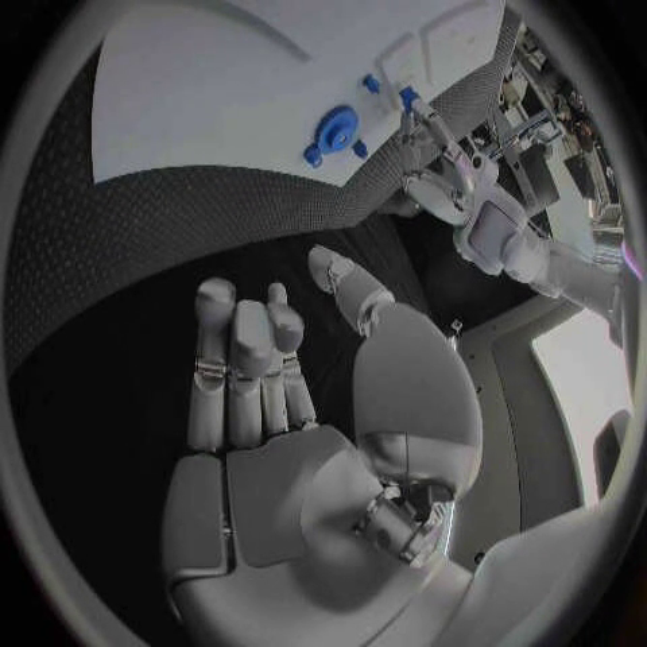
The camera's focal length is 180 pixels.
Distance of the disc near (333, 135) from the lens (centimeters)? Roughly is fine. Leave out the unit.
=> 17
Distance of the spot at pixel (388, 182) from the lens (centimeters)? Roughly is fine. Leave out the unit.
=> 49
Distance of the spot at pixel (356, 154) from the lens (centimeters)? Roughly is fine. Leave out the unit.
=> 24
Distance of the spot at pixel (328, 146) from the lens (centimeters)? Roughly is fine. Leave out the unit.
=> 19
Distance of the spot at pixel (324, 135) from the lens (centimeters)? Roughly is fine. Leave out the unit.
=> 17
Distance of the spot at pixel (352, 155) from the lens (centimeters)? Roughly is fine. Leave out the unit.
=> 27
